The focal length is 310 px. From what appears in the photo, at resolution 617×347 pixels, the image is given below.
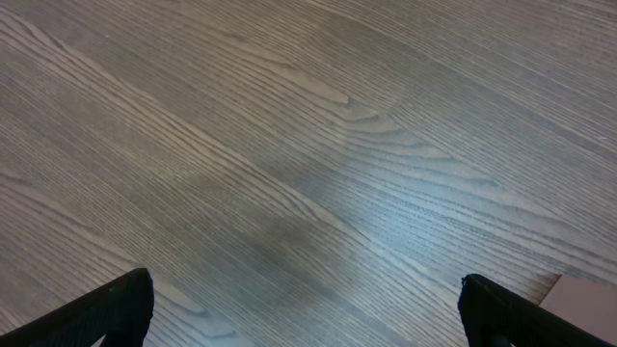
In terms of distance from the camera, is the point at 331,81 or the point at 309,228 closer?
the point at 309,228

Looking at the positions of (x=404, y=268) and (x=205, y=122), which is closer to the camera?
(x=404, y=268)

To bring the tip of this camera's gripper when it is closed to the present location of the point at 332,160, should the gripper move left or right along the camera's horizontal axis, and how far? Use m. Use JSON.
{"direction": "right", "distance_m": 0.026}

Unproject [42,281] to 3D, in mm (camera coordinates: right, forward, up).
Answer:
(-303, 352, -122)

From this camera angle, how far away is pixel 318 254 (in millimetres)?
338

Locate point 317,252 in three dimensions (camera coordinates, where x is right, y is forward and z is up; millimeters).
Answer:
(9, 339, -84)

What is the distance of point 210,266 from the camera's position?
1.126 ft

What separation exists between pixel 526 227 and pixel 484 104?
141 mm

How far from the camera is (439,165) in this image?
344mm

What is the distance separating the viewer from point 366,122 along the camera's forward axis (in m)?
0.355

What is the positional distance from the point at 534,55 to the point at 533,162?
0.125 meters

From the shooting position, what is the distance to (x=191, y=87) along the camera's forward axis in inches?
14.70

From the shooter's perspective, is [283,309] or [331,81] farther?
[331,81]

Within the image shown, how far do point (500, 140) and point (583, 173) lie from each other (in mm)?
92

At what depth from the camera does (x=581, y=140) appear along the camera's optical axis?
33.8cm

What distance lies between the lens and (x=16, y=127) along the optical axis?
37.9cm

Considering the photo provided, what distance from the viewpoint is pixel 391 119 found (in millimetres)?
354

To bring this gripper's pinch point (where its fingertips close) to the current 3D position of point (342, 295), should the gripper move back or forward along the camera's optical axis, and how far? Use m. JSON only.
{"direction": "forward", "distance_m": 0.236}

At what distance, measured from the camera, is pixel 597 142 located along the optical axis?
337 mm

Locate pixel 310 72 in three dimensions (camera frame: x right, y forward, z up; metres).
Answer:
(0.002, 0.367, 0.119)

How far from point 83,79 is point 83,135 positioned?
0.071 metres

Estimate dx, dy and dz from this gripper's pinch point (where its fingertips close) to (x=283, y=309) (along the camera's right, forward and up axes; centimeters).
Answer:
(-2.6, 23.7, -11.0)

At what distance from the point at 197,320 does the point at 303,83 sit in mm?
289

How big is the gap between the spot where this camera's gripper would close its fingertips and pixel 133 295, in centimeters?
4.8

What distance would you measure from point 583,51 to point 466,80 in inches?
5.37
